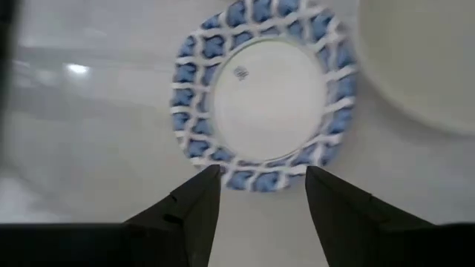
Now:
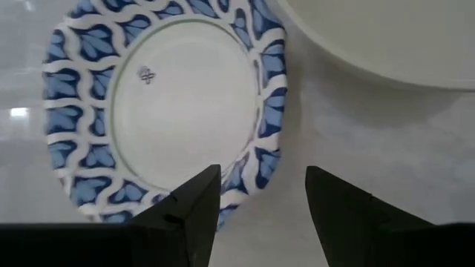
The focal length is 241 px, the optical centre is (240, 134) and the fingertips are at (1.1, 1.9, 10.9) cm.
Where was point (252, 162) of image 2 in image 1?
[319, 150]
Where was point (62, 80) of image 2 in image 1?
[186, 70]
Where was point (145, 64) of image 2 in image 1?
[241, 65]
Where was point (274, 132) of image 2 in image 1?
[337, 133]
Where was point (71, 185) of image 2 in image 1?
[186, 143]
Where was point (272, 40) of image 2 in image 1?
[348, 72]
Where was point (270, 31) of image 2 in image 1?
[348, 66]
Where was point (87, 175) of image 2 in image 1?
[196, 138]
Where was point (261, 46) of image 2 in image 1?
[339, 75]
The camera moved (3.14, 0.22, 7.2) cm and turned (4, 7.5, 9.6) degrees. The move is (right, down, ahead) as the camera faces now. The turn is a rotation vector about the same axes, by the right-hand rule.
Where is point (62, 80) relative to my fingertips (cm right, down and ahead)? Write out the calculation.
In image 1: (186, 70)
Lens distortion: small
Corrected for the turn = (186, 70) rotated by (-4, -7.5, -9.6) degrees = (144, 98)
Disparity in x = 144 - 62 = 82 px
Pixels from centre = 144 - 240 = -96 px
Depth = (focal length * move right - pixels from centre * move ahead) / disparity = (241 * 3.14 - (-96) * 7.2) / 82 = (756.74 - (-691.2)) / 82 = 1447.94 / 82 = 17.7 cm
Right of the camera = (x - centre x) * depth / focal length = (62 - 240) * 17.7 / 241 = -13.1 cm
Down from the camera = (y - centre y) * depth / focal length = (80 - 134) * 17.7 / 241 = -4.0 cm
From the fingertips = (right, down, depth) - fingertips = (-13.1, -4.0, 17.7) - (1.1, 1.9, 10.9) = (-14.2, -5.9, 6.8) cm
Would the fingertips close on that exact spot? no
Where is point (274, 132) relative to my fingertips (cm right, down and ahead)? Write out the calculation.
In image 1: (337, 133)
Lens distortion: small
Corrected for the turn = (337, 133) rotated by (-4, -7.5, -9.6) degrees = (302, 137)
Disparity in x = 302 - 274 = 28 px
Pixels from centre = 302 - 240 = 62 px
Depth = (focal length * move right - pixels from centre * move ahead) / disparity = (241 * 3.14 - 62 * 7.2) / 28 = (756.74 - 446.4) / 28 = 310.34 / 28 = 11.1 cm
Right of the camera = (x - centre x) * depth / focal length = (274 - 240) * 11.1 / 241 = 1.6 cm
Down from the camera = (y - centre y) * depth / focal length = (132 - 134) * 11.1 / 241 = -0.1 cm
From the fingertips = (right, down, depth) - fingertips = (1.6, -0.1, 11.1) - (1.1, 1.9, 10.9) = (0.5, -2.0, 0.2) cm
Would the fingertips close on that exact spot? maybe
